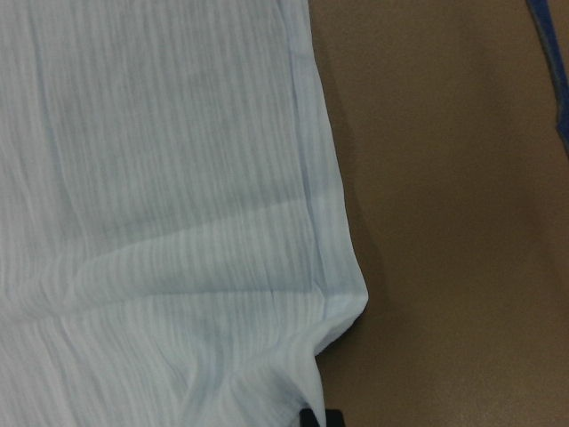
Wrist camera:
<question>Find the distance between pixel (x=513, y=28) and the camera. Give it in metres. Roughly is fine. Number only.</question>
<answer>0.18</answer>
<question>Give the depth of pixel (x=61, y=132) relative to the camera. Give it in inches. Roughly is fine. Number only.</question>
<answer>8</answer>
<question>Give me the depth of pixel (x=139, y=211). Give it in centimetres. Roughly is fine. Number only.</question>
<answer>19</answer>
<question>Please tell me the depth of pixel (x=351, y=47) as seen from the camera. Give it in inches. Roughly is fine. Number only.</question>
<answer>7</answer>
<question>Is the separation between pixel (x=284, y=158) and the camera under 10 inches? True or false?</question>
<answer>True</answer>
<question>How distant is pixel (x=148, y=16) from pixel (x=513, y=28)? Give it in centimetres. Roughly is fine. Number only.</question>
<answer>16</answer>
